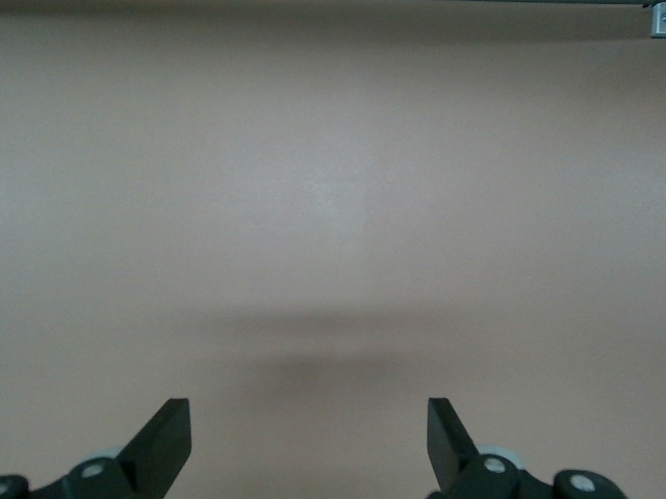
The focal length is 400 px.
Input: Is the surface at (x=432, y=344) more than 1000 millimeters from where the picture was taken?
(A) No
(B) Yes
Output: A
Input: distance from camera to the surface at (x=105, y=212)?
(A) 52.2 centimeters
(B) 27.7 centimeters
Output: A
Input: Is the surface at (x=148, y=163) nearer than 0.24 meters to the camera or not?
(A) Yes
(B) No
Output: B
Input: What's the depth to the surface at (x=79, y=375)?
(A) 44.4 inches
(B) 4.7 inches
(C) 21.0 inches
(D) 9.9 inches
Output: C
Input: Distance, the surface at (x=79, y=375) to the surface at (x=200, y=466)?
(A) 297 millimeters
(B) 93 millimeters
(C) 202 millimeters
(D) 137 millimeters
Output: C
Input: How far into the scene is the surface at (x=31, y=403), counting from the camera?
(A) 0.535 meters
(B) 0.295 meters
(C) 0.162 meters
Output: A
